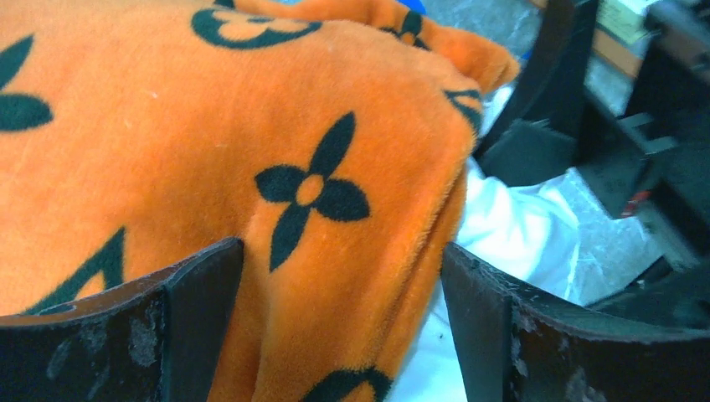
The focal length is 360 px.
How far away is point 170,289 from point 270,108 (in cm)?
8.3

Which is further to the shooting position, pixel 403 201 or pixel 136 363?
pixel 403 201

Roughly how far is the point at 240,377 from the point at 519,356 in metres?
0.103

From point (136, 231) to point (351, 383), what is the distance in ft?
0.321

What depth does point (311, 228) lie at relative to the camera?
0.456 feet

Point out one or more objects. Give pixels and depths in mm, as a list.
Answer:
- pillow [510,234]: 160 mm
- pillowcase [209,150]: 142 mm

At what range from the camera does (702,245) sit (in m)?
0.146

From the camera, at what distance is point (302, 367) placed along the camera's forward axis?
0.130 metres

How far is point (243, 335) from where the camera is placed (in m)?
0.137

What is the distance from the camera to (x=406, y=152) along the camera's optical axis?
146 millimetres

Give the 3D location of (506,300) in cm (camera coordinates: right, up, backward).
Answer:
(3.6, -2.3, -8.5)

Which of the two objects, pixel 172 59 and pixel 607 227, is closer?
pixel 172 59

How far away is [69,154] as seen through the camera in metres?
0.140

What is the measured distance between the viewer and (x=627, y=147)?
152mm

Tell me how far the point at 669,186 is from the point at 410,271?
11.9 cm

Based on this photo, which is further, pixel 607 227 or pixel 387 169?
pixel 607 227

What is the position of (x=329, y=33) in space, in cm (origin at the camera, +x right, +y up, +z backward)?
(-1.2, 8.0, -17.1)

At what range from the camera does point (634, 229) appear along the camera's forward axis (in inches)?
15.95
